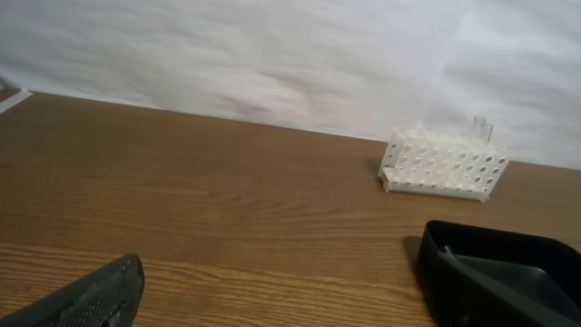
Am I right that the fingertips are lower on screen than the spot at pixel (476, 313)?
No
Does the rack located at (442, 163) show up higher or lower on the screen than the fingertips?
Higher
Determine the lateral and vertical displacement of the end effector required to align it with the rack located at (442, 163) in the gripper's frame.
Right 22.6 centimetres; down 13.0 centimetres
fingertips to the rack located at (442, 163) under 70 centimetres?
Yes
